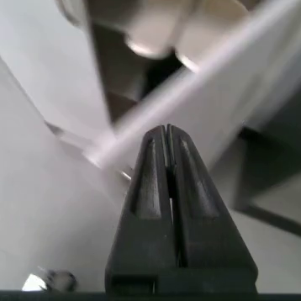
What's the depth to pixel (88, 180)? A rough figure will do. Don't use digits.
one hundred four centimetres
Find which of pixel (28, 187) and pixel (6, 14) lies farther from the camera.
pixel (28, 187)
In three-dimensional space, how far apart are pixel (27, 224) and pixel (24, 224)? A rough figure will do. Don't use digits.
one centimetre
camera to pixel (27, 224) distance pls
A rough figure will do. Don't use digits.
one hundred centimetres
